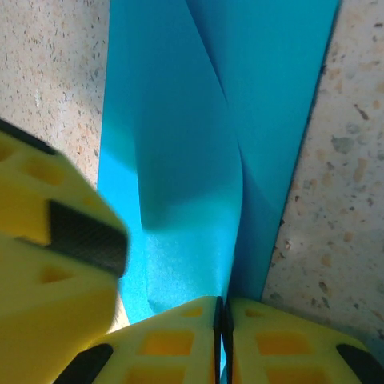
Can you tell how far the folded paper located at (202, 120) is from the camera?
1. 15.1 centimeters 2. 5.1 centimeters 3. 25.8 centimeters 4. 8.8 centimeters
4
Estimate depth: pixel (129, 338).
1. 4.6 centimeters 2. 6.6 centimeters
2
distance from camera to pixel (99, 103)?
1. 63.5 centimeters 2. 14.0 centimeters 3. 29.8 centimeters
2
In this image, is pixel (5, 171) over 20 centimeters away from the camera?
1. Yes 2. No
2
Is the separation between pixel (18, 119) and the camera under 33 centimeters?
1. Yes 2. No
1
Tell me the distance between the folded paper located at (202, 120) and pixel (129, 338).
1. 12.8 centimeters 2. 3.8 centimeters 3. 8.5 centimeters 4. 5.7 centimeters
4
